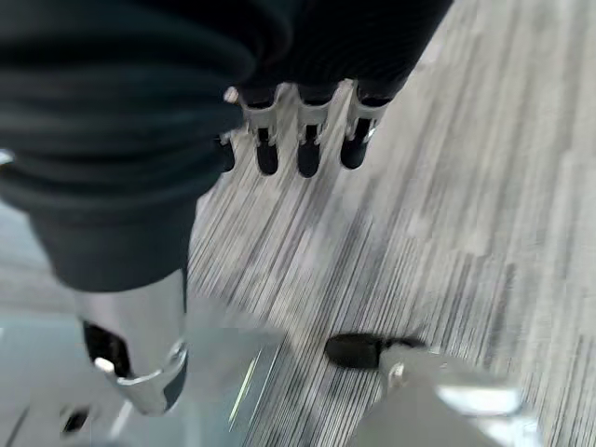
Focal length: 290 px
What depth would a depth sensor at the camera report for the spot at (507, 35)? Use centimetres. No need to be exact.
about 68cm
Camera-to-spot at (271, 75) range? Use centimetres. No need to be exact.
about 8cm
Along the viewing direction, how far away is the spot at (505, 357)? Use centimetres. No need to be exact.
about 51cm
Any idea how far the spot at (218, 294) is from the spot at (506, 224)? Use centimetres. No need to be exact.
about 60cm
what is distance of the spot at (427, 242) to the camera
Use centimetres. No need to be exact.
about 59cm
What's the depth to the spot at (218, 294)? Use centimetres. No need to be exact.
about 66cm
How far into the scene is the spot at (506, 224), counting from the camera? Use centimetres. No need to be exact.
about 57cm
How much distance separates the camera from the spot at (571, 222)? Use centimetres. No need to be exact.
about 54cm
